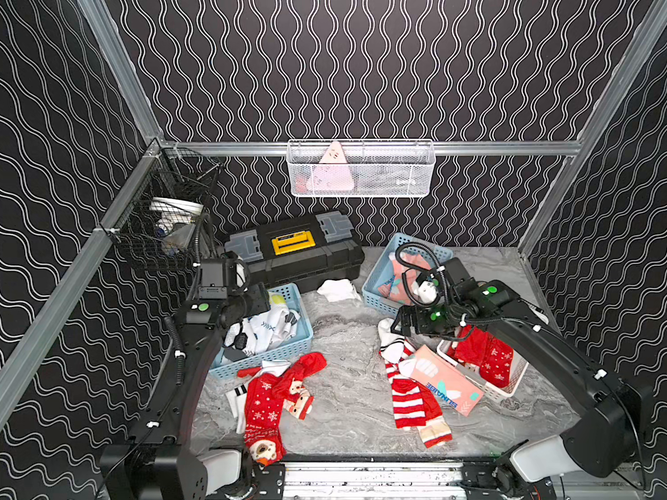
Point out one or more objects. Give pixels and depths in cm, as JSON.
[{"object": "pink triangle card", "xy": [332, 173], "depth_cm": 88.2}]
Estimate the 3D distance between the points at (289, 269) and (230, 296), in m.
0.35
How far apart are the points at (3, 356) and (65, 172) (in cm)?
34.8
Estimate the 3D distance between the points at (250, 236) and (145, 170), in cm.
30.9
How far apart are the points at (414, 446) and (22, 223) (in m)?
1.35
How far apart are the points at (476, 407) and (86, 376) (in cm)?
89.4
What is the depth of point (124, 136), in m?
0.83
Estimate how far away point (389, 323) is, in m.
1.01
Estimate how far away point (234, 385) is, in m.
0.91
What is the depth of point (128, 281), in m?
0.83
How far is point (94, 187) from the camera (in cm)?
72.0
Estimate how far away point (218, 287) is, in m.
0.59
